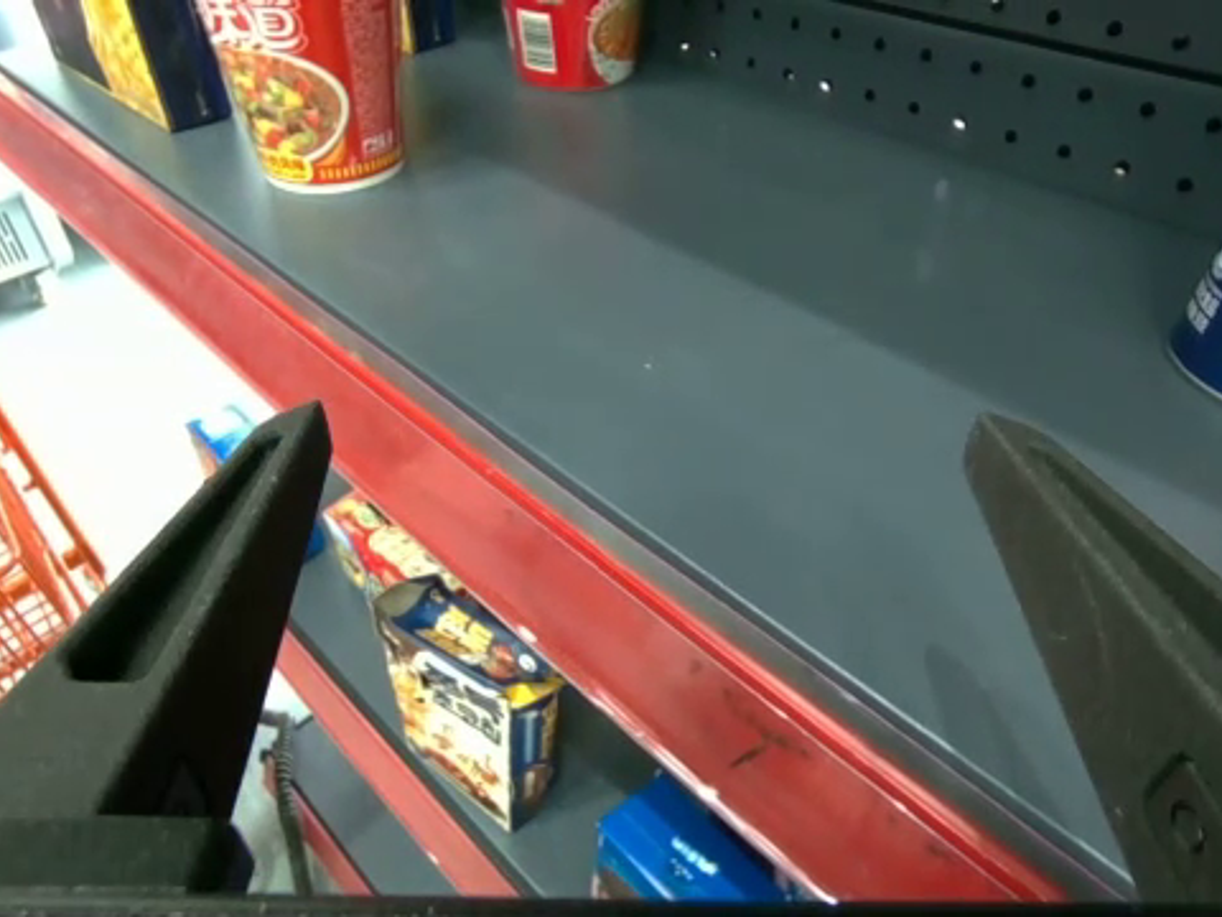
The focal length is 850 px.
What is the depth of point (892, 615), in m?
0.227
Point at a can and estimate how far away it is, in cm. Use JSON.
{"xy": [306, 52], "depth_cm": 34.0}
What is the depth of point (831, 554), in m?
0.242
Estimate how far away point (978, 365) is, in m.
0.299
